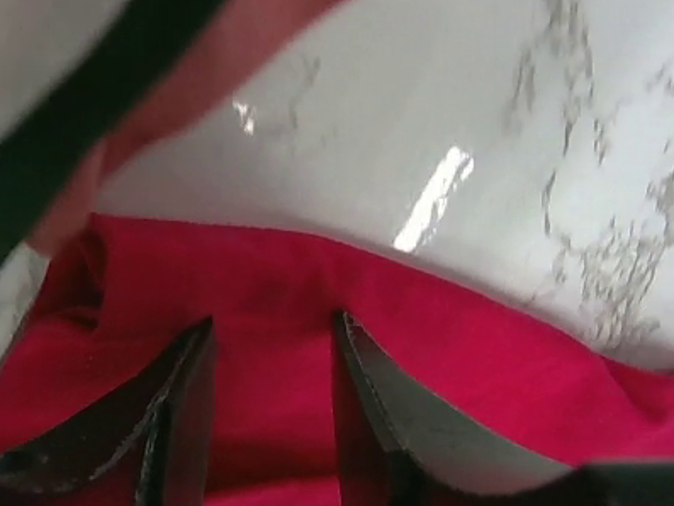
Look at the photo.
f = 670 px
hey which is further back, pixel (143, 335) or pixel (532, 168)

Pixel (532, 168) lies farther out.

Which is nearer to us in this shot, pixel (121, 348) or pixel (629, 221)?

Pixel (121, 348) is the nearer one.

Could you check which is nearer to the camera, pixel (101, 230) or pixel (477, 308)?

Closer: pixel (101, 230)

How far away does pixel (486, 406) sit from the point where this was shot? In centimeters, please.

Somewhere near 19.2 cm.

